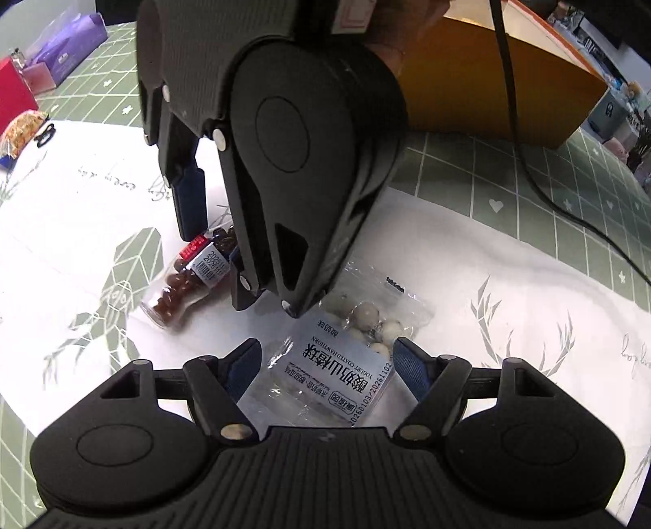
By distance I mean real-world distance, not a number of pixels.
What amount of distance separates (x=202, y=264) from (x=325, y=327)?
0.072 m

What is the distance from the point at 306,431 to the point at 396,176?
7.42 inches

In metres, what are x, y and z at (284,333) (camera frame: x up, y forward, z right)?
(-0.034, 0.166, -0.023)

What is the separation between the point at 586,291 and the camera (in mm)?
186

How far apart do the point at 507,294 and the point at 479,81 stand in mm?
160

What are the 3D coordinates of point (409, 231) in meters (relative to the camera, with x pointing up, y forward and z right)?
(0.027, 0.193, 0.054)

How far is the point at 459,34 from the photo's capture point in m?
0.138

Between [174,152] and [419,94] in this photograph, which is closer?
[174,152]

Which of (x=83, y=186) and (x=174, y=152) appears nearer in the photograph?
(x=174, y=152)

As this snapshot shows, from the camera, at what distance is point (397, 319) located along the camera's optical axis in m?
0.168

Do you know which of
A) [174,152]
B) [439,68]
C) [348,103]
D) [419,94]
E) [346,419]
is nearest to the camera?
[348,103]

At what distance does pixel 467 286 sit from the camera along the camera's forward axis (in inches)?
7.12

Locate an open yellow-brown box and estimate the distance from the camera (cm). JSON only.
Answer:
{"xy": [487, 81], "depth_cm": 17.6}

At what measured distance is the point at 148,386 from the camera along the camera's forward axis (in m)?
0.074

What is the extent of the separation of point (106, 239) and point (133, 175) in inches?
2.25

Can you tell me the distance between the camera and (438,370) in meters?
0.101

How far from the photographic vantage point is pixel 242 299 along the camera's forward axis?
0.477ft

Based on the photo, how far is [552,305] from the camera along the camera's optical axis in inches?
7.08
